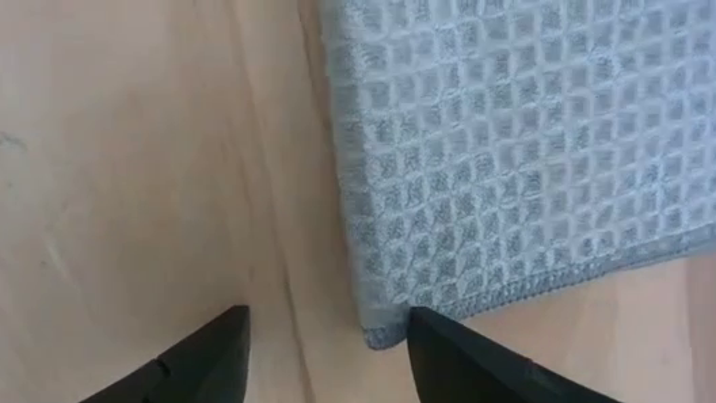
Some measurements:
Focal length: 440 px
By how much, and which way, is the cloth at (x=534, y=114) off to the side of the gripper?
Answer: Right: 47 mm.
distance camera the cloth at (x=534, y=114)
Answer: Approx. 108 mm.
State the up/down offset of the cloth at (x=534, y=114) from the gripper's pointing line in the tool frame.
Answer: Up: 48 mm.
